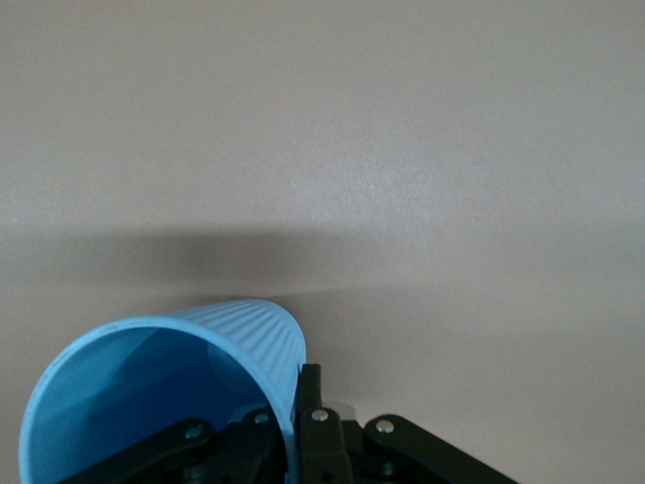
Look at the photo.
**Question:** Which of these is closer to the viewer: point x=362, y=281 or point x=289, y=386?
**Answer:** Point x=289, y=386

